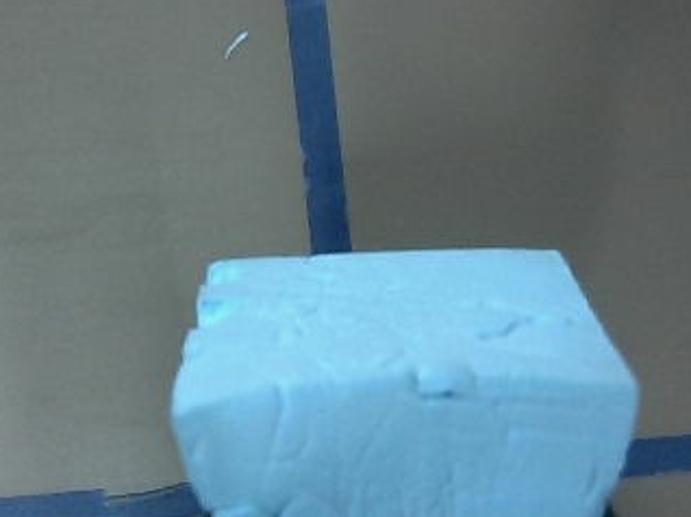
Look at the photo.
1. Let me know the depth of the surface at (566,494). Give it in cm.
13.4
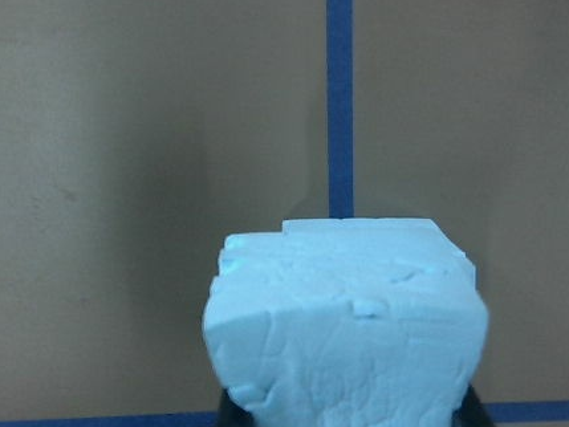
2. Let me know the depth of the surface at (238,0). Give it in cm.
22.9
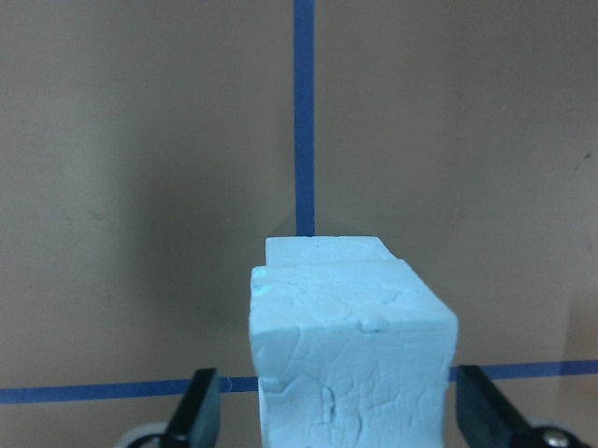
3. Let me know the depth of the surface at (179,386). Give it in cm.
25.3
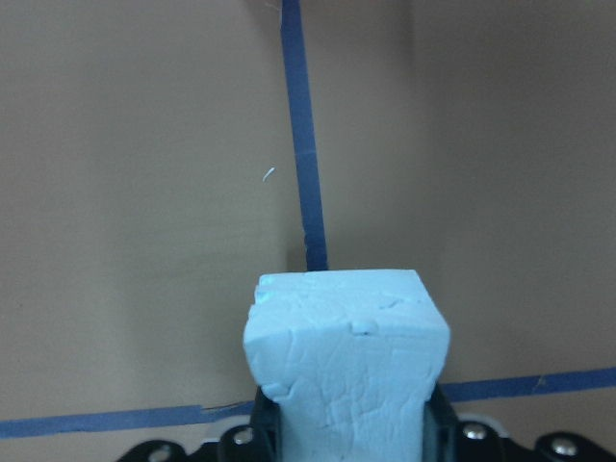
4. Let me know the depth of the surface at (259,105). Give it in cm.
20.3
